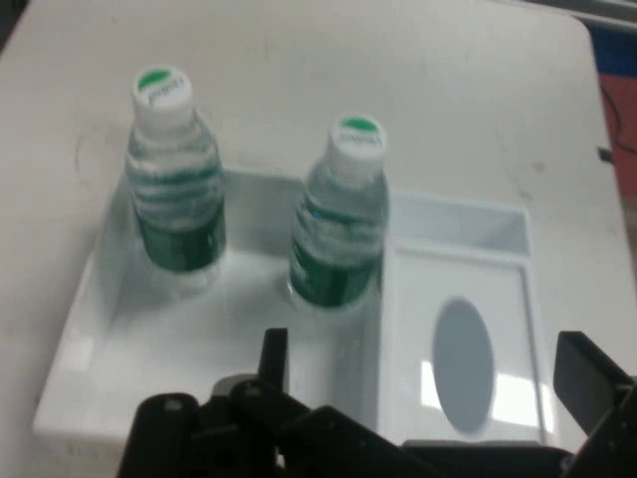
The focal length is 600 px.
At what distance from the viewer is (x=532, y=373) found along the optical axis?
0.389 metres

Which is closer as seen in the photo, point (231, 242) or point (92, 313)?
point (92, 313)

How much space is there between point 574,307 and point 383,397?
217mm

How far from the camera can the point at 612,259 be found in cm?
52.4

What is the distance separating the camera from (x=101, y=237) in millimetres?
389

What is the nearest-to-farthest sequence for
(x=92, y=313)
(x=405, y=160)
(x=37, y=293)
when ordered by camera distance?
(x=92, y=313) < (x=37, y=293) < (x=405, y=160)

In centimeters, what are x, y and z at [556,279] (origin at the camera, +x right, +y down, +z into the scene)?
(19.9, 3.4, 50.7)

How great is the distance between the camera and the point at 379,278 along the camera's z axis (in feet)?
1.370

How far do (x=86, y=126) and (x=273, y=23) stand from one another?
0.228 meters

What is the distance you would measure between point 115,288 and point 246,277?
96 mm

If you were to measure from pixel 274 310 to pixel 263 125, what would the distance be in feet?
0.628

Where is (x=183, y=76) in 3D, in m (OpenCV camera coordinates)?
(-0.073, -0.087, 0.324)

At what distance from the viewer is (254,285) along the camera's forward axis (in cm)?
46.8

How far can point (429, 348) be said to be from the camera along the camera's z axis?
15.28 inches

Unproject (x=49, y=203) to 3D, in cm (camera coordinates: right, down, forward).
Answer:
(-21.8, -2.8, 49.1)

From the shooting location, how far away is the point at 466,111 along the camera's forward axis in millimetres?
602

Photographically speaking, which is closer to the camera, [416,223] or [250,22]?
[416,223]

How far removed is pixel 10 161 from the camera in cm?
50.9

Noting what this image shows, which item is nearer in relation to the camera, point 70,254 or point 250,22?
point 70,254

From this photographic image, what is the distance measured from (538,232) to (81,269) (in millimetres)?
382

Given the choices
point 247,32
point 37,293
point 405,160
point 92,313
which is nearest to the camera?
point 92,313

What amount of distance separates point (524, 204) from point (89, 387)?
15.30 inches

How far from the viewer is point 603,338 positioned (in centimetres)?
48.2
